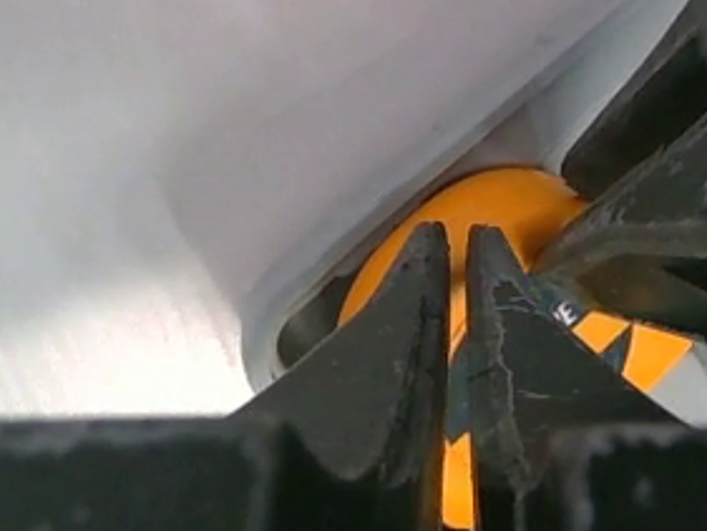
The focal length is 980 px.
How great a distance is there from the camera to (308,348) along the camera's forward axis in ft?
0.56

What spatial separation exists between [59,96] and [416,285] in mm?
80

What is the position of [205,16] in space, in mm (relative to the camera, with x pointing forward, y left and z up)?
(168, 25, 43)

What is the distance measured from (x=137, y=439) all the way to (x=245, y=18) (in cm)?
14.2

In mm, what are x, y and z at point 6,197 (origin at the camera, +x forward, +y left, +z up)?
(168, 57, 12)

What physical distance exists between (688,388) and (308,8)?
0.358ft

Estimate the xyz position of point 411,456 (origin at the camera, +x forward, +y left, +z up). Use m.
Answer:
(0.071, -0.004, -0.013)

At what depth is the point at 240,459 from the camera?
0.04 meters

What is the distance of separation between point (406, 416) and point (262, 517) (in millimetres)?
48

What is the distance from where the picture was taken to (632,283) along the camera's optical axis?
136mm

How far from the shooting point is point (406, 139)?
0.603 ft

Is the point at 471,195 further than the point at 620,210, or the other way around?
the point at 471,195

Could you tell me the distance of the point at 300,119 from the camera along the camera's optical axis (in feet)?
0.58

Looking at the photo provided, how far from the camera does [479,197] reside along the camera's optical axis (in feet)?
0.54

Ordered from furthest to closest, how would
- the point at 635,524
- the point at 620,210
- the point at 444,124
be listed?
the point at 444,124
the point at 620,210
the point at 635,524

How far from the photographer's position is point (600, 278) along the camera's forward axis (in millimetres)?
140

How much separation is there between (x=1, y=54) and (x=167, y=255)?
0.142 ft

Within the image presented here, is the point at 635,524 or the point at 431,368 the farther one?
the point at 431,368

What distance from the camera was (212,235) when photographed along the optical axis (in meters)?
0.18

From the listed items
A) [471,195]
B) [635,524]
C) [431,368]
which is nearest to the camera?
[635,524]

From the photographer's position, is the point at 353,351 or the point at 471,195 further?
the point at 471,195

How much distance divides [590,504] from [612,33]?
0.497 feet

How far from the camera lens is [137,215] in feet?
0.57
